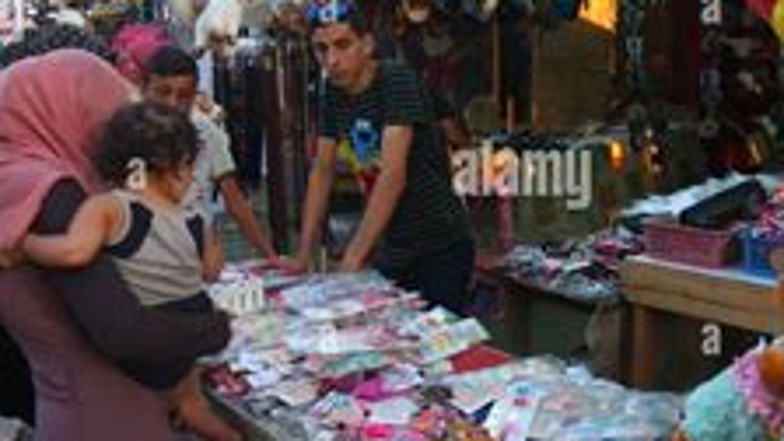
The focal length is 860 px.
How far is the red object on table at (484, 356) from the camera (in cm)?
245.8
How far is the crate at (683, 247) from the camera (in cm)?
326.5
